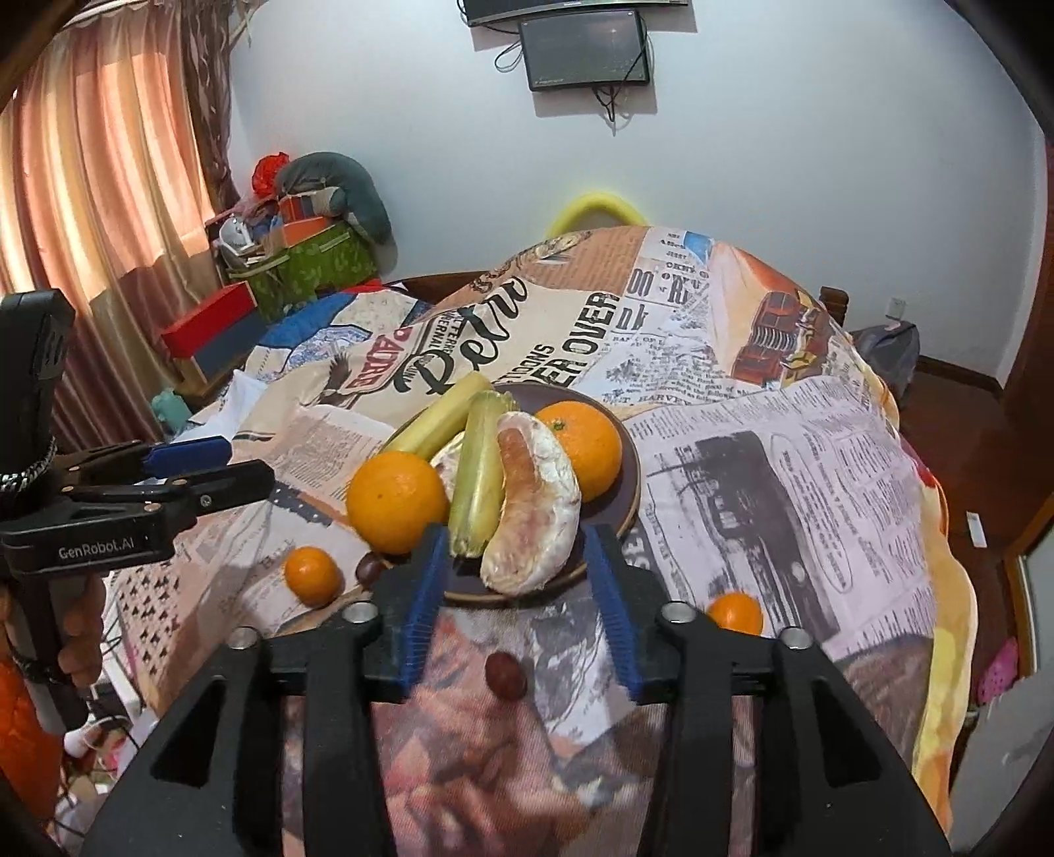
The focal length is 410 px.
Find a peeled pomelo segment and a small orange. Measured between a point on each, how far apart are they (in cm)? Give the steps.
Peeled pomelo segment: at (532, 542), depth ≈ 20.5 cm
Small orange: at (583, 430), depth ≈ 24.1 cm
Difference in the image plane ≈ 6.7 cm
Depth difference = 24.1 - 20.5 = 3.6 cm
Distance = sqrt(difference in the image plane^2 + depth difference^2) = sqrt(6.7^2 + 3.6^2) = 7.6 cm
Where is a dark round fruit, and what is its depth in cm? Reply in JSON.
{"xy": [506, 679], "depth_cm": 17.1}
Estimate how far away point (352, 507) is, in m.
0.23
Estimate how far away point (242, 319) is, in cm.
93.6
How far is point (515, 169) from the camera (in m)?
1.26
